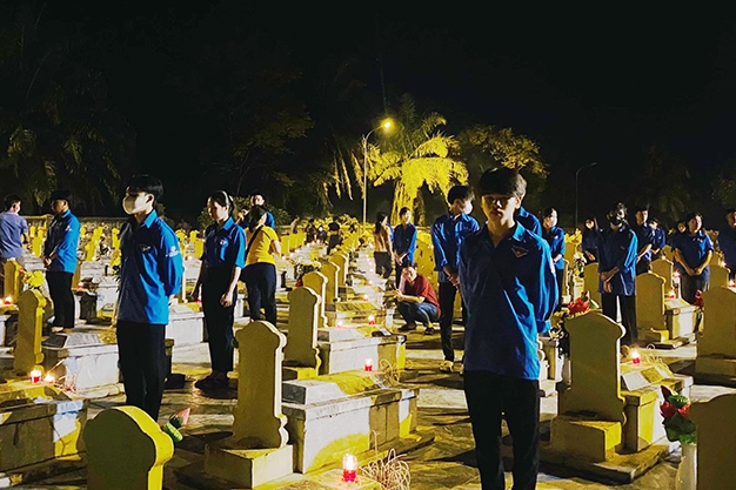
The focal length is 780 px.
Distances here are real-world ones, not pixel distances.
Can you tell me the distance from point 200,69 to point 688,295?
92.6ft

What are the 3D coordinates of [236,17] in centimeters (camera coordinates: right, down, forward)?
(-650, -1131, 3815)

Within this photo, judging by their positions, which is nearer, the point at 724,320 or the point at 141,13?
the point at 724,320

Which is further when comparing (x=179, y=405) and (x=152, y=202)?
(x=179, y=405)

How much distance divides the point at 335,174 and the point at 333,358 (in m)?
30.5

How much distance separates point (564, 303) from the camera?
13.6 m

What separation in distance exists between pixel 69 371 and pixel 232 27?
3184 centimetres

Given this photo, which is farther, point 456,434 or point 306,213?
point 306,213

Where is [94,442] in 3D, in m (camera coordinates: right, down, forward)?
(-1.01, 0.73, 2.84)

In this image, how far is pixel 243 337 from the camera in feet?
17.2

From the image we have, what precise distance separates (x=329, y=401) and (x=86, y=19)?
112ft

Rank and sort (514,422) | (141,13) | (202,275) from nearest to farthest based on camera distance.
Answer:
1. (514,422)
2. (202,275)
3. (141,13)

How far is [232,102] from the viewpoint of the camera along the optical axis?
36.0 meters

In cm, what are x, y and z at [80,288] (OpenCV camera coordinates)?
(-486, 73, 1301)

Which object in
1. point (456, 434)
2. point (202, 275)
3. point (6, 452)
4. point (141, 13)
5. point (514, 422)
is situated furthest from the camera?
point (141, 13)

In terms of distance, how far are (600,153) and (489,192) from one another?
5363cm

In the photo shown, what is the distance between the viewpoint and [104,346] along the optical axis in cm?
767

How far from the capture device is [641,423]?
580 centimetres

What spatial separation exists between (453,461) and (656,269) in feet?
34.0

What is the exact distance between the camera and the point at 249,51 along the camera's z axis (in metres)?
36.1

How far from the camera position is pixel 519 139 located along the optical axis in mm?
44270

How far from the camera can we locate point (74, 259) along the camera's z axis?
9176 millimetres

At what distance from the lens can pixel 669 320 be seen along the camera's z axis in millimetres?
11760
